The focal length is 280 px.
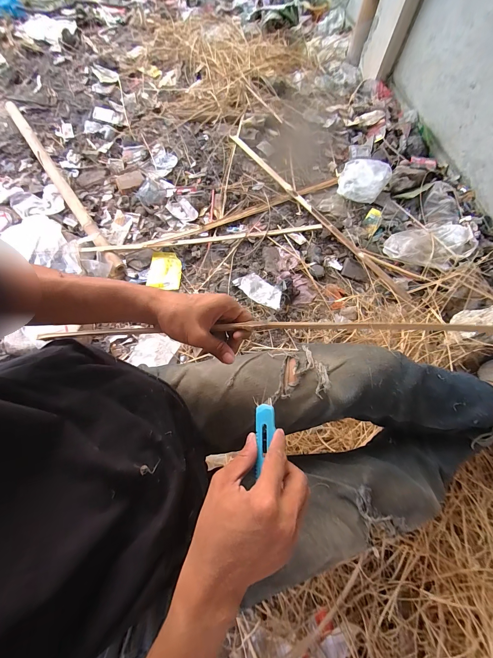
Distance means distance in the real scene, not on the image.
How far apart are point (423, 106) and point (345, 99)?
12.32 inches

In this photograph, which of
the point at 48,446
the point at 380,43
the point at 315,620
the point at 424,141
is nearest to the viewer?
the point at 48,446

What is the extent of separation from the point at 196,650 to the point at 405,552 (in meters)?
0.530

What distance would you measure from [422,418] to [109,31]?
6.161 ft

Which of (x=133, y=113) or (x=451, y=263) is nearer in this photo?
(x=451, y=263)

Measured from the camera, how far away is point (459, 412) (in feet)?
1.599

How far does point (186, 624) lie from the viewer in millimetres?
223

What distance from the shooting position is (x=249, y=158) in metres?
1.033

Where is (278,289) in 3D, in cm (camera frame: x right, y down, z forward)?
(9.2, -11.1, 77.6)

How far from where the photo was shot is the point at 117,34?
4.003 feet

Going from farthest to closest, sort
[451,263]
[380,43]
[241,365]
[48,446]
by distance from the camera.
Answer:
1. [380,43]
2. [451,263]
3. [241,365]
4. [48,446]

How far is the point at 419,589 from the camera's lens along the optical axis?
1.694 ft

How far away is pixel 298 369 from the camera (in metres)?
0.437

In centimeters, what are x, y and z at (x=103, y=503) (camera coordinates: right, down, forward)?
(-16.1, 19.6, 30.8)

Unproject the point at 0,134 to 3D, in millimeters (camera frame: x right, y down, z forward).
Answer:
(-919, -728, 1030)

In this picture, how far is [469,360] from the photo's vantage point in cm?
67.7

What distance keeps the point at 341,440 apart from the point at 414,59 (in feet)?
4.470

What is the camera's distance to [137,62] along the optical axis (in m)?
1.145

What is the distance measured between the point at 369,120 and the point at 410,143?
218 millimetres

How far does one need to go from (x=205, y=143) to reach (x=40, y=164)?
600 mm

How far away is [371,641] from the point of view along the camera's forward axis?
511 millimetres

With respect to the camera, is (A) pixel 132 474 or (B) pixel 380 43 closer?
(A) pixel 132 474

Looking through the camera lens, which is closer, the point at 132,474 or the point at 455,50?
the point at 132,474
